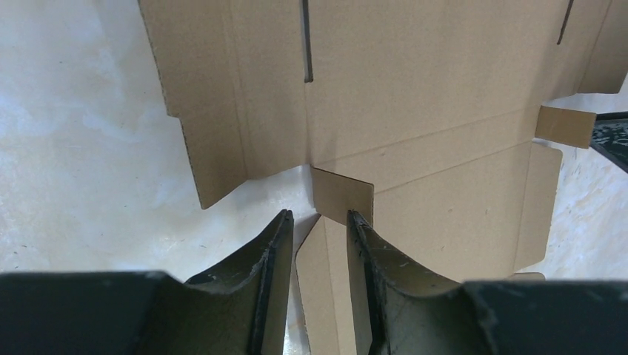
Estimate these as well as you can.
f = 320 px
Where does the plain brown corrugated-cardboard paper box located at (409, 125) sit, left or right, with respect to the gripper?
Right
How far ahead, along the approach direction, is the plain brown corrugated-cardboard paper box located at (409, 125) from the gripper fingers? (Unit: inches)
2.4 in
